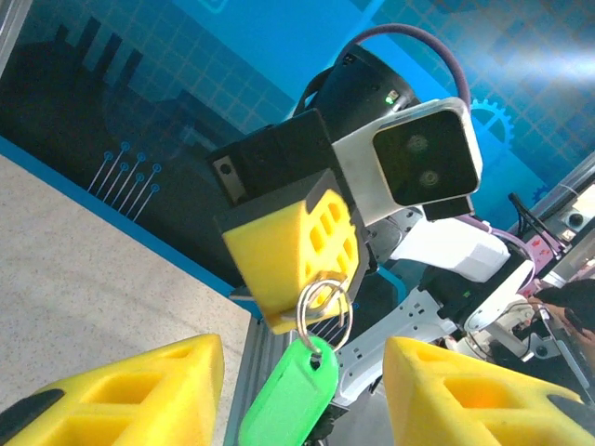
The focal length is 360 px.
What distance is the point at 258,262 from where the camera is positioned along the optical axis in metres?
0.128

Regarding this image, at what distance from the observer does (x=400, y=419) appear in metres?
0.080

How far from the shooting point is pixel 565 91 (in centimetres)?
66.4

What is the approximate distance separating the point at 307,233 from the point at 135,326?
53.1 centimetres

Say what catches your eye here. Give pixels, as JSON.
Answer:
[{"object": "keyring", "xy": [289, 400]}]

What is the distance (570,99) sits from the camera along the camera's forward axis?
669mm

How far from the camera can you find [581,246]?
0.604 m

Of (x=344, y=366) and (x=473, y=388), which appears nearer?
(x=473, y=388)

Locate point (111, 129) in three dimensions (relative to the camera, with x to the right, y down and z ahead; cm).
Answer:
(-36.8, -18.4, 71.0)

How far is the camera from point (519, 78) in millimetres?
656

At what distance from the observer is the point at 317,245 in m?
0.141

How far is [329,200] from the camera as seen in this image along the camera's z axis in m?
0.153

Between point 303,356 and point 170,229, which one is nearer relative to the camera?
point 303,356

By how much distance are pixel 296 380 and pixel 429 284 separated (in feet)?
1.412

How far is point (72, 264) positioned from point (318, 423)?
0.453 m

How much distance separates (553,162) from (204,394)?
846 millimetres

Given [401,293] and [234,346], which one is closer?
[234,346]

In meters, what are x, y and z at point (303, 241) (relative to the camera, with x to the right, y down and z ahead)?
(0.002, 0.007, 0.128)
